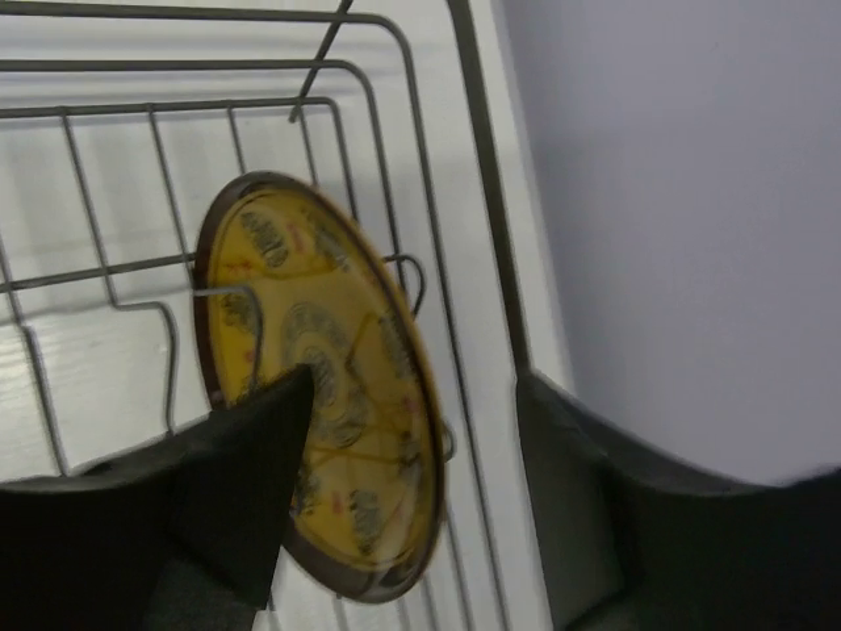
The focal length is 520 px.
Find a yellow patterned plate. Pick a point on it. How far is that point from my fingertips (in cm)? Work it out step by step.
Where the fingertips would meet: at (411, 378), depth ≈ 14.9 cm
Yellow patterned plate: at (329, 329), depth ≈ 18.2 cm
Ahead = object depth - fingertip depth = 18.2 - 14.9 = 3.3 cm
Right of the fingertips ≈ -3.1 cm
Down from the fingertips ≈ -1.3 cm
Total distance = √(ahead² + right² + down²) = √(3.3² + (-3.1)² + (-1.3)²) = 4.7 cm
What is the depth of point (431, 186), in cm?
28.9
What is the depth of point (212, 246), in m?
0.21
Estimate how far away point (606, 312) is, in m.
0.34
